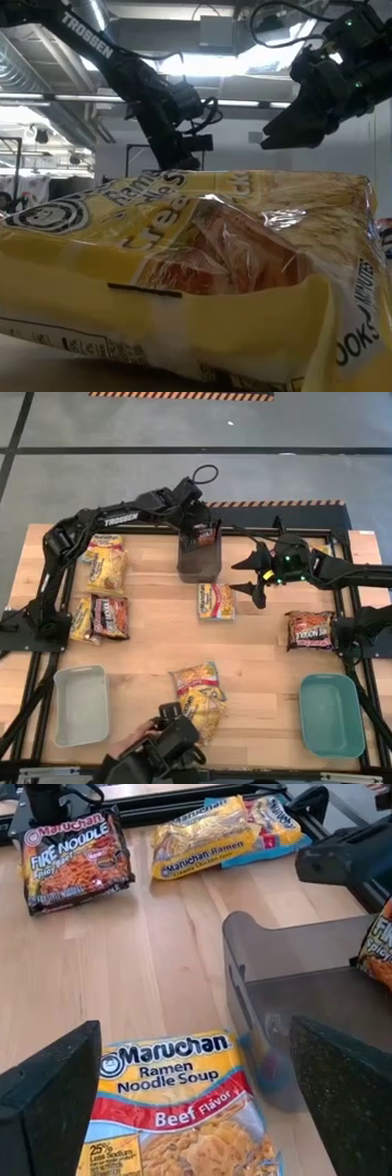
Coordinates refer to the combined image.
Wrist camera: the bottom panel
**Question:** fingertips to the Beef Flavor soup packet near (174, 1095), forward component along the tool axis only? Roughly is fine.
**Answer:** 10 cm

